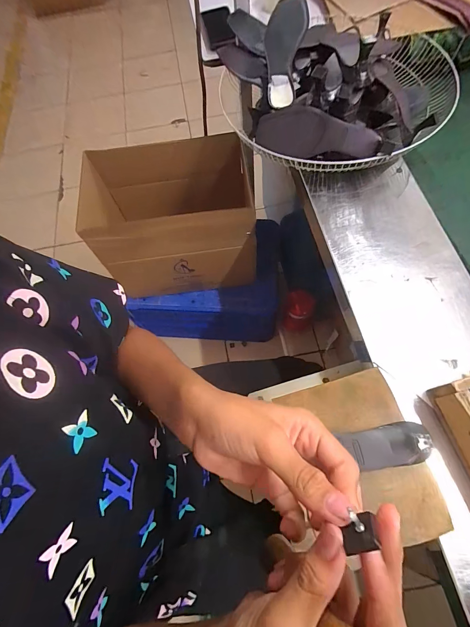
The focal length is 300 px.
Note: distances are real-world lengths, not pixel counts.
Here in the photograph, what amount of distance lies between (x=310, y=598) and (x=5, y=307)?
0.27m

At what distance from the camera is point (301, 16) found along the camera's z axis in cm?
50.8

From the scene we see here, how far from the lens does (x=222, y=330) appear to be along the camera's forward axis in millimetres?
1136

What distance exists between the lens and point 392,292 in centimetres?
47.9

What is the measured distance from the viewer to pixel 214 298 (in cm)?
104.9

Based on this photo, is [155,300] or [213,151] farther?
[155,300]

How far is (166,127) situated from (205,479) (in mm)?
2061

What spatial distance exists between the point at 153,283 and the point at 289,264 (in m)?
0.50

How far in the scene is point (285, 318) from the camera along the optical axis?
119.2cm

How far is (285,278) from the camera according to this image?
115.1 centimetres

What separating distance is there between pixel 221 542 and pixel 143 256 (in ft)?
2.22

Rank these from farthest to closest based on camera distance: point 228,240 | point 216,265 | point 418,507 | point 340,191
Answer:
point 216,265, point 228,240, point 340,191, point 418,507

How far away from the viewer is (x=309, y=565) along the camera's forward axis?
0.16 meters

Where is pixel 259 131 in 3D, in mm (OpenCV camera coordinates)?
(41, -305, 507)

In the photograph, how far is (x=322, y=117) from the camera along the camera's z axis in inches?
19.19

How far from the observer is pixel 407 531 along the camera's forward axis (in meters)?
0.34

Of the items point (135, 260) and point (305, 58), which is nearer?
point (305, 58)

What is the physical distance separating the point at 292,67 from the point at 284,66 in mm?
19

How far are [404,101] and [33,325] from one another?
0.68 m

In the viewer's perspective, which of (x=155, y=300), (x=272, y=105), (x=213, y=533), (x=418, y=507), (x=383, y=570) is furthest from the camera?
(x=155, y=300)

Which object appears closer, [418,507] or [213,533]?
[418,507]

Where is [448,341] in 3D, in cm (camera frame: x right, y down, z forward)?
(31.1, 4.0, 44.0)

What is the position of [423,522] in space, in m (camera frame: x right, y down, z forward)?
(0.210, 0.233, 0.336)
